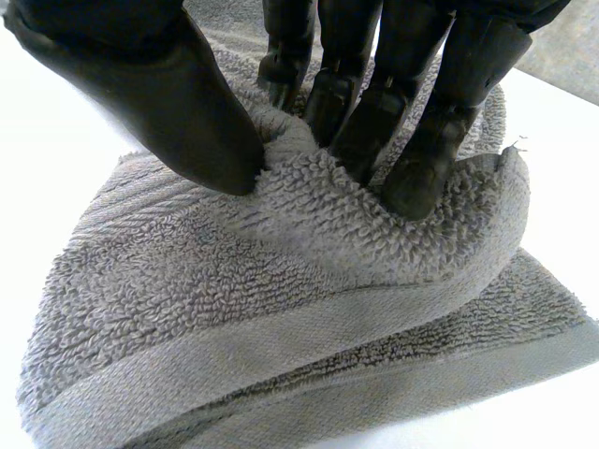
<question>What's the range from the camera to the spot at pixel (548, 58)?
(A) 52.2 cm
(B) 35.5 cm</question>
<answer>(A) 52.2 cm</answer>
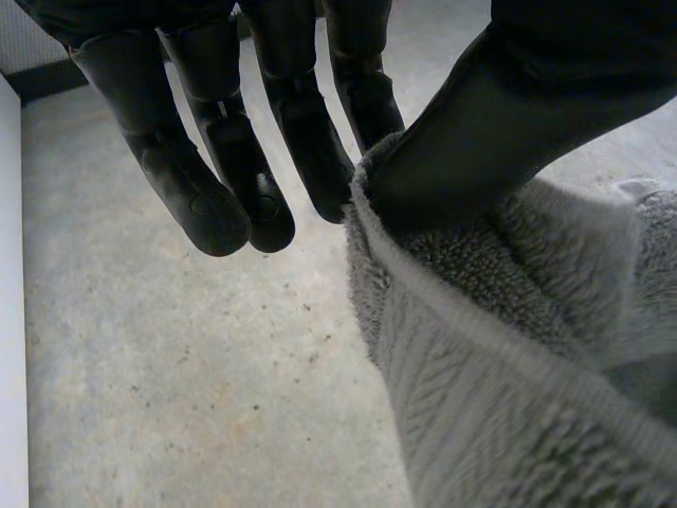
<question>What's the range from the camera to the spot at pixel (92, 251)?
(A) 164.7 cm
(B) 356.4 cm
(C) 76.1 cm</question>
<answer>(C) 76.1 cm</answer>
